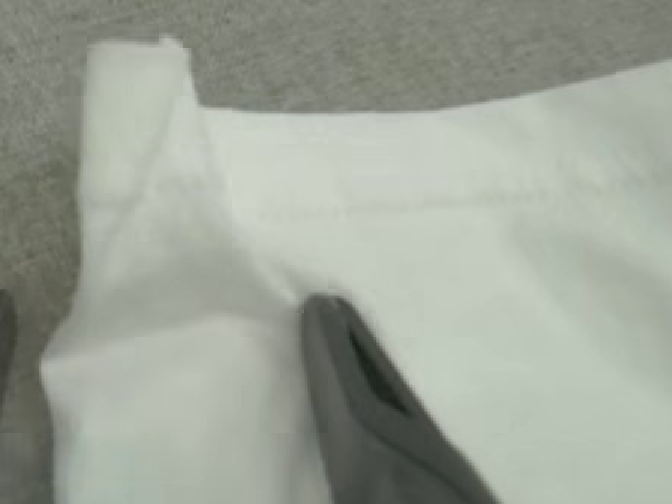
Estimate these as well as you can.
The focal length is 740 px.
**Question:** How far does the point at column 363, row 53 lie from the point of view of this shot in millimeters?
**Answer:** ~142 millimeters

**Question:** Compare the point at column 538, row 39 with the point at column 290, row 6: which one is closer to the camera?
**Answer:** The point at column 290, row 6

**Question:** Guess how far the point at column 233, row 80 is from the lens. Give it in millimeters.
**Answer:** ~128 millimeters

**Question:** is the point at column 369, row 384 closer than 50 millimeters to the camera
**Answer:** Nope

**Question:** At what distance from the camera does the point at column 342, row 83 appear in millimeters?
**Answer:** ~137 millimeters

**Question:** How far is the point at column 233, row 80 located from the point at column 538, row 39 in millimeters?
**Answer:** ~67 millimeters

